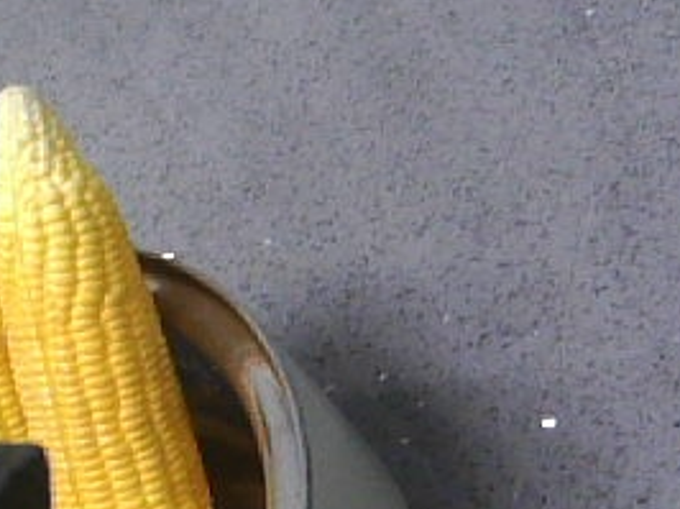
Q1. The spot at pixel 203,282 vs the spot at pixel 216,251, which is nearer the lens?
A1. spot at pixel 203,282

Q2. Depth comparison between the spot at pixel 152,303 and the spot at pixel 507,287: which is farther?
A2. spot at pixel 507,287

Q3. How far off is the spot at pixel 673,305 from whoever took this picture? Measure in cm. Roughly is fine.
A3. 49

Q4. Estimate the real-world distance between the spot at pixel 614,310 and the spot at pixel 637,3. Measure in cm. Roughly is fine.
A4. 17

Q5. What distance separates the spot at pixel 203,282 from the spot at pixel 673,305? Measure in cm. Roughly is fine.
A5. 19

